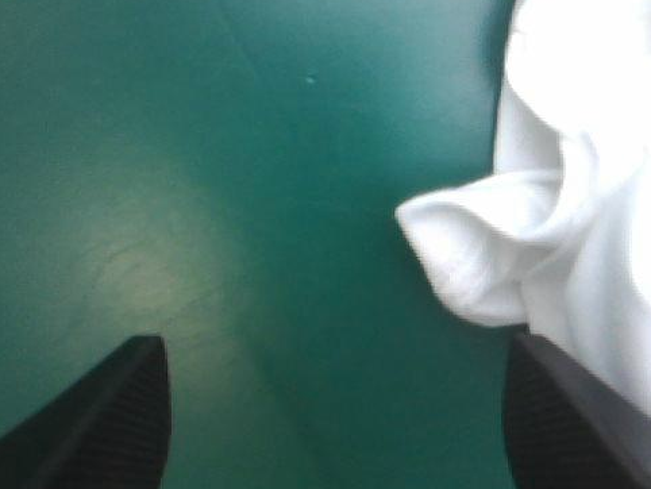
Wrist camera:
[request] How much distance lies between point <538, 353> and point <419, 53>, point to point?
1: 4.1 cm
2: 5.9 cm
3: 8.3 cm
[reply] 3: 8.3 cm
[request] How far away from the viewer does point <473, 95> sit?
1: 16.2 cm
2: 30.5 cm
[reply] 1: 16.2 cm
[request] What distance is point <617, 431> from the camera at?
1: 8.6 cm
2: 2.2 cm
3: 4.3 cm
4: 1.1 cm
[reply] 1: 8.6 cm
[request] What's the range from the camera to point <538, 353>?
1: 10.8 cm
2: 19.0 cm
[reply] 1: 10.8 cm
